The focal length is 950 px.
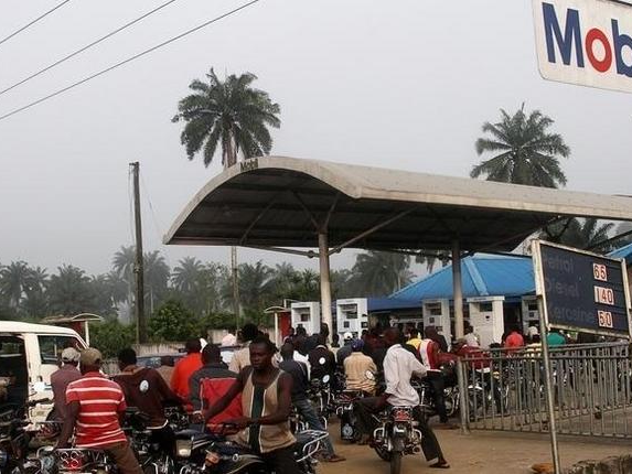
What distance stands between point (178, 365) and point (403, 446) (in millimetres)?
2926

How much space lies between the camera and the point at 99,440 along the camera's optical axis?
7.10 metres

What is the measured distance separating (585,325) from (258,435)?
278 cm

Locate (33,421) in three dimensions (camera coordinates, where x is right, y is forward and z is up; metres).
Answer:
(-3.81, 12.96, -2.50)

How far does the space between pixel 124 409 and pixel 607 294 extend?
4.13 m

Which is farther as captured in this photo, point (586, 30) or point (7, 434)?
point (7, 434)

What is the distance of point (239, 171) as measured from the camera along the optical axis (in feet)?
55.3

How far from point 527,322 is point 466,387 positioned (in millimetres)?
17788

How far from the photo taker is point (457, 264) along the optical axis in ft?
76.9

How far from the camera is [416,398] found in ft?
33.4

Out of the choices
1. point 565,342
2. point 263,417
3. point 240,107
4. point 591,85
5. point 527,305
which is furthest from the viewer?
point 240,107

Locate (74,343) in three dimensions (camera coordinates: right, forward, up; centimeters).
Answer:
(-371, 1470, -163)

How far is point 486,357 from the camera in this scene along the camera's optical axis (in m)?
12.7

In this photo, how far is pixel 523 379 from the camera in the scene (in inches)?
486

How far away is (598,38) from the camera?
28.3 ft

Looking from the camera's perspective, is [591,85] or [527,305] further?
[527,305]

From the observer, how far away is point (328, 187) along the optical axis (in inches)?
712

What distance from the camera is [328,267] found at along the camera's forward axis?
1975 cm

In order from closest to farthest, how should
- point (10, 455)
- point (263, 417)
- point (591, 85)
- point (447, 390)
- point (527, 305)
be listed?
point (263, 417) < point (591, 85) < point (10, 455) < point (447, 390) < point (527, 305)

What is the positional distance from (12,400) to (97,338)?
29.1m

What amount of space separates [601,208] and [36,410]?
1191cm

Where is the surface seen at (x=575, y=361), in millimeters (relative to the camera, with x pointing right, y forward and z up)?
(3269, 11919, -1565)

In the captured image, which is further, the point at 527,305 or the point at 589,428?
the point at 527,305
